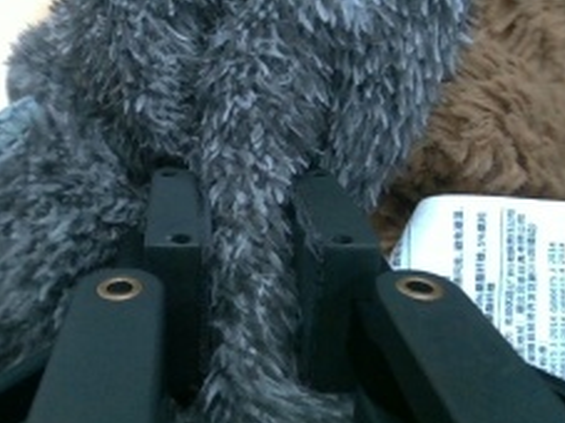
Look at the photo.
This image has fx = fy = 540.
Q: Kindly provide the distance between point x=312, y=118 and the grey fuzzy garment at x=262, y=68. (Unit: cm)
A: 1.3 centimetres
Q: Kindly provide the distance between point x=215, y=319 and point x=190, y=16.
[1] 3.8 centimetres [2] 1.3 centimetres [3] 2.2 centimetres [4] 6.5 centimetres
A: [4] 6.5 centimetres
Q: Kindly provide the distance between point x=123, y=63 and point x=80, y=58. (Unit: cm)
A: 1.2 centimetres
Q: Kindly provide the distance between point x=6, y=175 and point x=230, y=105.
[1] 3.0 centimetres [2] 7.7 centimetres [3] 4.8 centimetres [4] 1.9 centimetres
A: [3] 4.8 centimetres
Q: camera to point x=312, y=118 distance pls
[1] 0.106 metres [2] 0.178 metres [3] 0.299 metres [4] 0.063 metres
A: [1] 0.106 metres
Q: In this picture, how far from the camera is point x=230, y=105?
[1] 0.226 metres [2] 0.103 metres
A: [2] 0.103 metres
